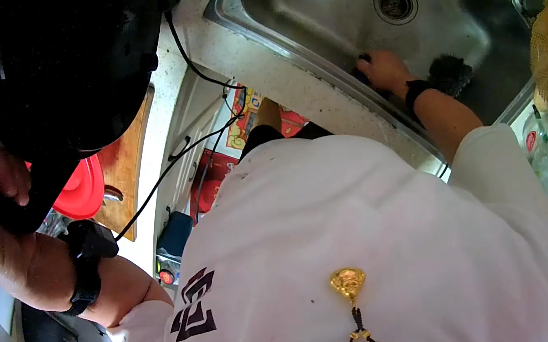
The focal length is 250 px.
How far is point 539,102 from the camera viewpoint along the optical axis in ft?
0.936

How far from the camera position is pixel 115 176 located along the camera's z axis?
581 mm

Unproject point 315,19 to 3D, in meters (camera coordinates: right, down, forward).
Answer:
(0.080, -0.353, 0.502)

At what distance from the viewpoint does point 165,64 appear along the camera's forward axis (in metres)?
0.422

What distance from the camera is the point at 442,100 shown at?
31.9 centimetres

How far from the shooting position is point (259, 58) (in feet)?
1.304

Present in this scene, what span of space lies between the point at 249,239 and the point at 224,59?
1.118 feet

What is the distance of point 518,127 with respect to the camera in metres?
0.346

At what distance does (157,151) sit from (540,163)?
89.3cm

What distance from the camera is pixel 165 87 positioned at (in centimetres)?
45.0

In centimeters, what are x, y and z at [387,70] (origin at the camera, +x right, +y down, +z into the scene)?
(20.5, -19.3, 41.0)

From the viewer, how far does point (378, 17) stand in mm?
481

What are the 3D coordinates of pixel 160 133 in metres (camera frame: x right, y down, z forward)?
(-0.256, -0.082, 0.514)

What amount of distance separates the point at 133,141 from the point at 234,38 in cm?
31.6

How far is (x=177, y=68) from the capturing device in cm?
42.6
